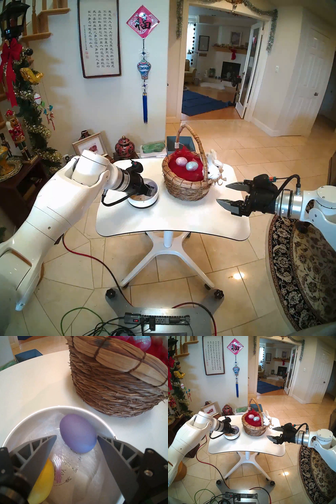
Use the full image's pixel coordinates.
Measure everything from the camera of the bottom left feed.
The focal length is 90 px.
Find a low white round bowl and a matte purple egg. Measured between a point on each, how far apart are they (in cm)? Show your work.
Low white round bowl: pixel (30, 417), depth ≈ 10.8 cm
Matte purple egg: pixel (78, 434), depth ≈ 10.8 cm
Difference across the image ≈ 6.3 cm
Depth difference = 10.8 − 10.8 = 0.0 cm
Straight-line distance = √(difference across the image² + depth difference²) = √(6.3² + 0.0²) = 6.3 cm
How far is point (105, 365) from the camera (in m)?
0.10
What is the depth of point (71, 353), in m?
0.13
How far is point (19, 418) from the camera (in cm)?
15.9
